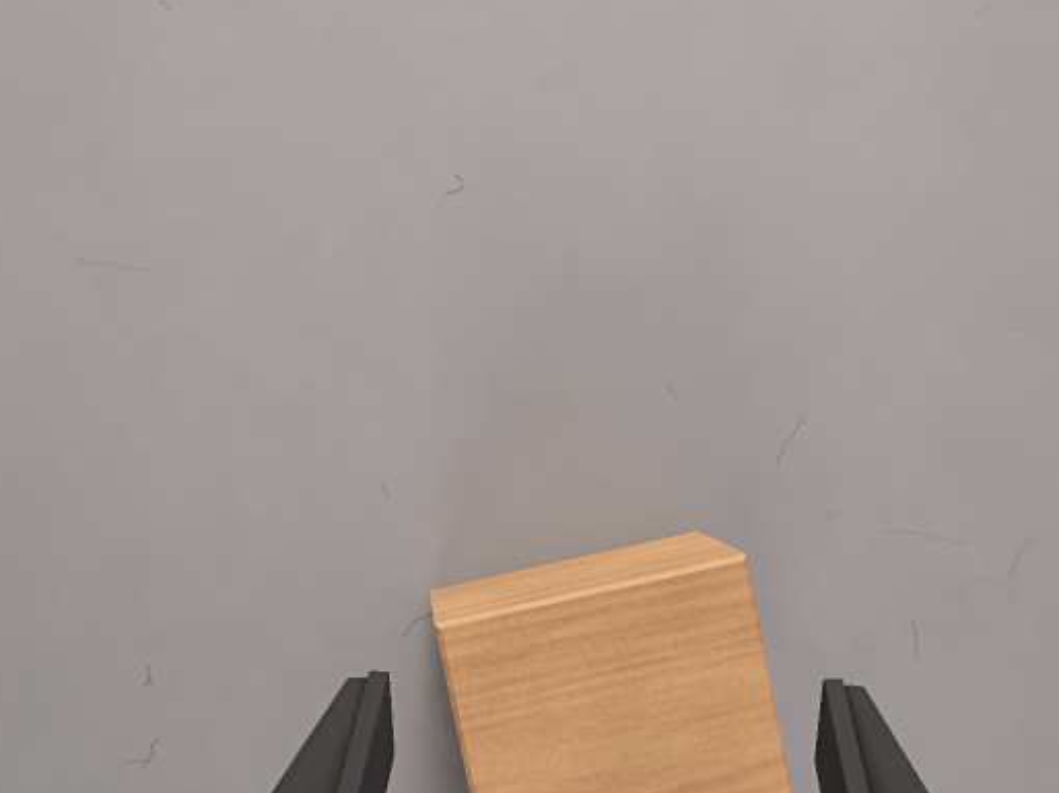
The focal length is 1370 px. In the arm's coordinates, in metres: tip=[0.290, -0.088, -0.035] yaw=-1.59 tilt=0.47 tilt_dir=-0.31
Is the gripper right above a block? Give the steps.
Block: pixel (610, 703)
Where the gripper would land: (567, 654)
Gap right in the image ≈ 0.007 m
Gap up in the image ≈ -0.008 m
Image right, in the arm's axes = (cos(yaw), sin(yaw)) = (cos(-1.59), sin(-1.59)) = (-0.019, -1.000)
Image up, in the arm's axes = (-sin(yaw), cos(yaw)) = (1.000, -0.019)
Move = gap right · image right + gap up · image up = 0.007 · (-0.019, -1.000) + (-0.008) · (1.000, -0.019) = (-0.008, -0.007) m
Goal = tip + move = (0.290, -0.088) + (-0.008, -0.007) = (0.282, -0.095) m
Length of the move = √((-0.008)² + (-0.007)²) = 0.011 m
Lined up (within 0.02 m)? 0.011 < 0.02, so yes
